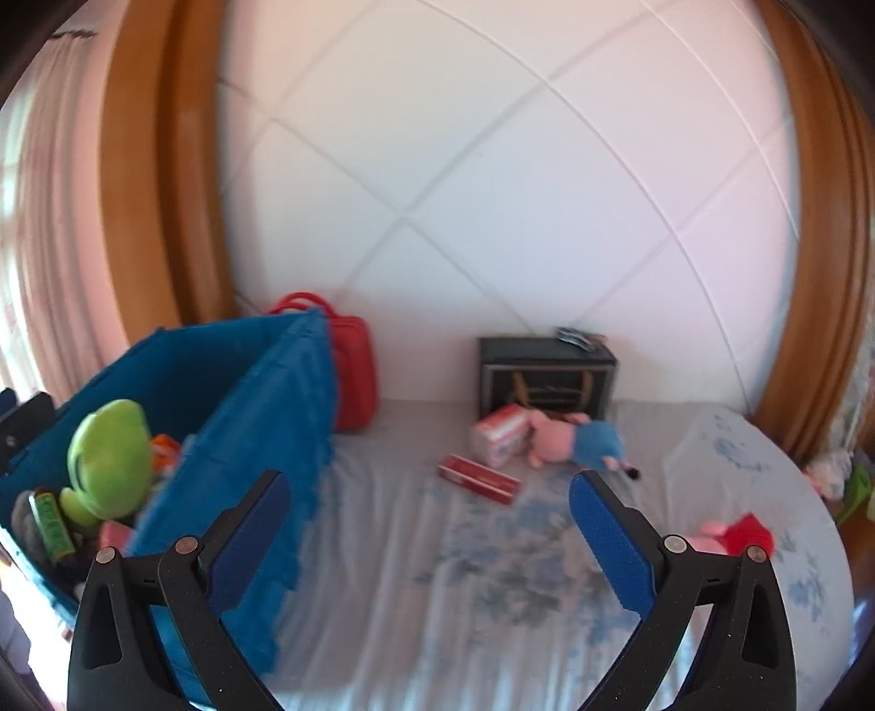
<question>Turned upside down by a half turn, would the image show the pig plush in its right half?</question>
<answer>no</answer>
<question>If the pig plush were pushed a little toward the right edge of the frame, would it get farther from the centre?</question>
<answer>yes</answer>
